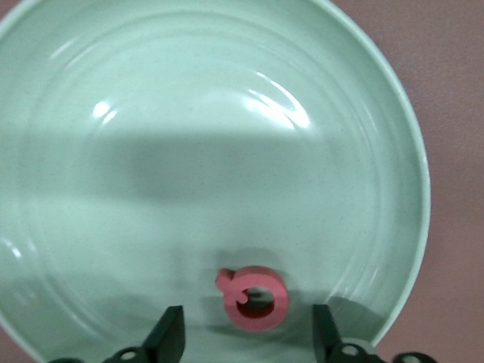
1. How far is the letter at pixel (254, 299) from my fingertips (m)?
0.012 m
